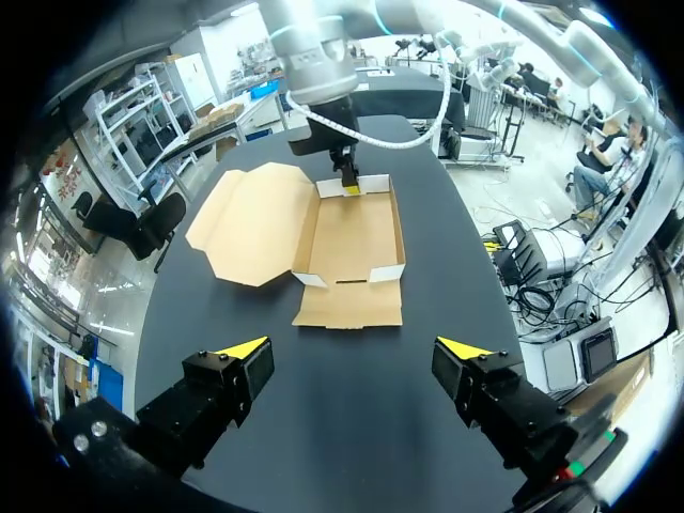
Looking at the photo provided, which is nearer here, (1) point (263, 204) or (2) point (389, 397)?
(2) point (389, 397)

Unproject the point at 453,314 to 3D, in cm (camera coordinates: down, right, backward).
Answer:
(6.9, 13.8, -28.0)

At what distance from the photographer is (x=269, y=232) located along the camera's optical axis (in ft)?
1.055

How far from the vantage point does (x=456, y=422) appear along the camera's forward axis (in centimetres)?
20.1

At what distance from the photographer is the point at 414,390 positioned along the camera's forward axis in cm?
23.5

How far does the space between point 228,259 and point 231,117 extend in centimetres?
135.7

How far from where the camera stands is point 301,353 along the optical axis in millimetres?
280

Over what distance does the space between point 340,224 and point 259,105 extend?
5.258 ft

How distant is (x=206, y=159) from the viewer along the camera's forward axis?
253.8 centimetres

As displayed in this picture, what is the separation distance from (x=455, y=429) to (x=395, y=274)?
22.7 centimetres

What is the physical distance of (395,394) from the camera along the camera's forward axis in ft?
0.772

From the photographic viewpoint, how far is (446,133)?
150.2cm

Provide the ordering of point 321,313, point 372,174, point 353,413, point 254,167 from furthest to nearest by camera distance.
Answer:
point 254,167 > point 372,174 > point 321,313 > point 353,413

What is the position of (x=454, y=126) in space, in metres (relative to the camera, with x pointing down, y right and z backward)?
(-0.836, 0.622, -1.076)

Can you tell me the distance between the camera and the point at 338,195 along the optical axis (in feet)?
1.418

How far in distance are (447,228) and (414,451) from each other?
13.53 inches

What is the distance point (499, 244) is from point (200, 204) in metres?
1.428

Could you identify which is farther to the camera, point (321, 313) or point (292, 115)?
point (292, 115)

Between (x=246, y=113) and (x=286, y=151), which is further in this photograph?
(x=246, y=113)

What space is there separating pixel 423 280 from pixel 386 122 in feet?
1.946

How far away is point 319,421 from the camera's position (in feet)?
0.743

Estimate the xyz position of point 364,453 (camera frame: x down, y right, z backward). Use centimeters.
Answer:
(22.5, 1.5, -19.7)

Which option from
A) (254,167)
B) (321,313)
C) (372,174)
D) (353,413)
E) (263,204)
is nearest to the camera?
(353,413)
